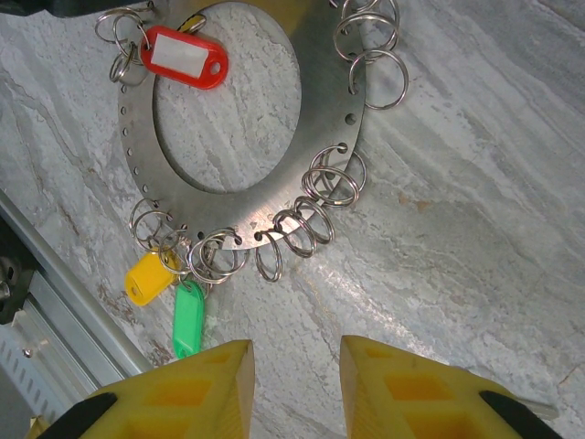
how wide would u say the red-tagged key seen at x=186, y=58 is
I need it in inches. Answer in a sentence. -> It's about 0.9 inches across.
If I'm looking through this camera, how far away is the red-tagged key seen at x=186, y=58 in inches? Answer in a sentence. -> It's roughly 6.8 inches from the lens.
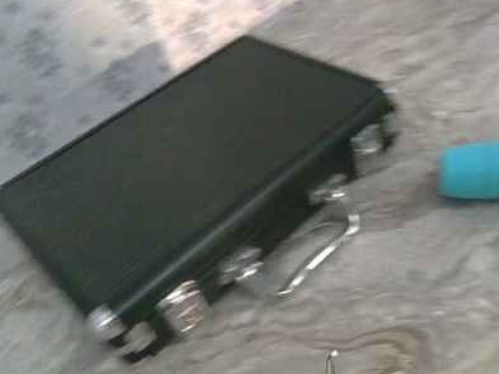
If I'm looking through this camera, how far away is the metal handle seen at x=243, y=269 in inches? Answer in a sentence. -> It's roughly 14.1 inches from the lens.
